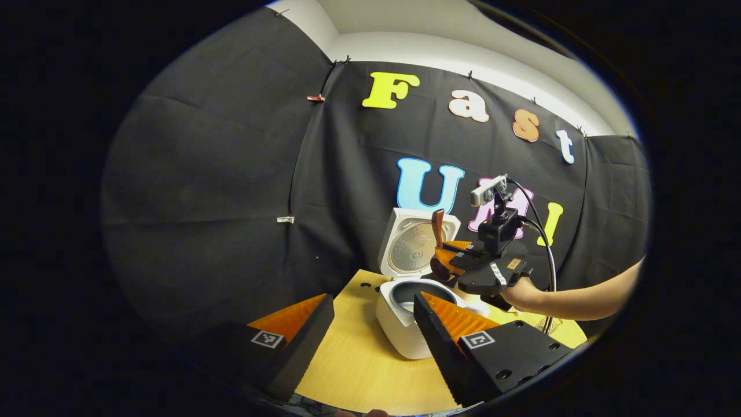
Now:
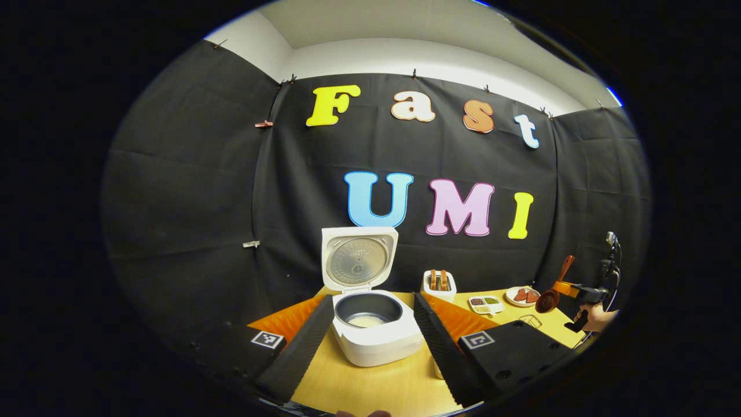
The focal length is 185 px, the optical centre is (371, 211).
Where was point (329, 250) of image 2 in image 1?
[398, 231]
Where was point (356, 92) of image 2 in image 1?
[416, 83]
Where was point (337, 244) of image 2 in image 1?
[407, 226]
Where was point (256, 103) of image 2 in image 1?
[311, 76]
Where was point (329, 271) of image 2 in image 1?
[390, 254]
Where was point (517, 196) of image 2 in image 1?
[551, 205]
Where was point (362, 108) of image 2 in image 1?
[420, 98]
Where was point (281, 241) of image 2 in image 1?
[317, 220]
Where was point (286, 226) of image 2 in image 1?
[326, 205]
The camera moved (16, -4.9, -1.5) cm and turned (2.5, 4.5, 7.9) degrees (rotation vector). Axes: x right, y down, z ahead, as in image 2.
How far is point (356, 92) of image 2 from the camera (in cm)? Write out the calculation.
Same point in image 1: (416, 83)
Lens distortion: too large to triangulate
Depth ≈ 85.7 cm
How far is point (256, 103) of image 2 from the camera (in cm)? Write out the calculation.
Same point in image 1: (311, 76)
Lens distortion: too large to triangulate
Depth ≈ 73.8 cm
